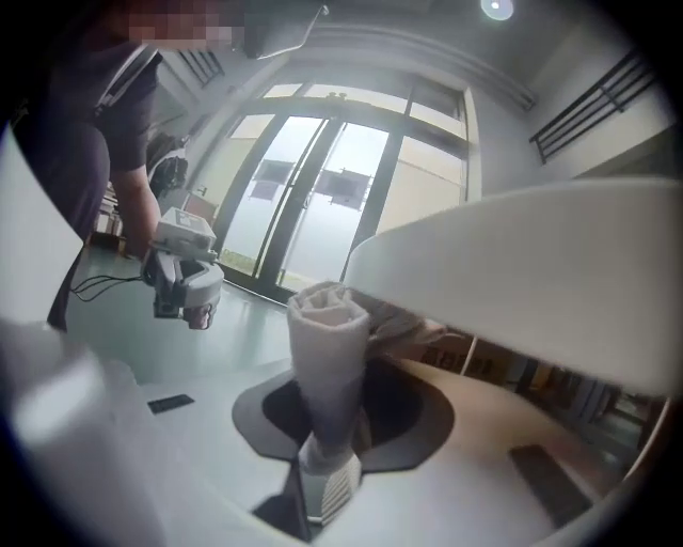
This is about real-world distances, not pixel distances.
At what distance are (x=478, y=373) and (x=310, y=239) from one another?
5.238 ft

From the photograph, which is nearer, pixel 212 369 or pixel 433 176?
pixel 212 369

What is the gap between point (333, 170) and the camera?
1.606m

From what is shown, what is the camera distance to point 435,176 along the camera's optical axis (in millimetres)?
1625

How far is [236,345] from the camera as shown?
2.043 ft

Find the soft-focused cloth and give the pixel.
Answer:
[327,352]

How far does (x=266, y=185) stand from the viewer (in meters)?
1.608

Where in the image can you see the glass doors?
(303, 203)

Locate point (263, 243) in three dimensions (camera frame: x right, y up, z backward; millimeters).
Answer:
(-846, 328, -1550)

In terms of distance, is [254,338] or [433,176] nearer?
[254,338]

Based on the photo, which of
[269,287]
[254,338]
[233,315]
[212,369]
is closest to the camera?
[212,369]

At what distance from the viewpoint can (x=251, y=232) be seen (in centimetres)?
157.7

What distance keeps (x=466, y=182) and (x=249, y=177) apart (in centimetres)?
264.6

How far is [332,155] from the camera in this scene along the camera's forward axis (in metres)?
1.618

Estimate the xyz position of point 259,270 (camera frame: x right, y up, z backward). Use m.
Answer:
(-0.871, 0.041, -1.543)

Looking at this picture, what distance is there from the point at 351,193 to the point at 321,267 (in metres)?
0.834

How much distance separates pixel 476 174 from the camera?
1.369 m

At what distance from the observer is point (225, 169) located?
1.669 meters

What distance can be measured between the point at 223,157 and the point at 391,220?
249.3 cm
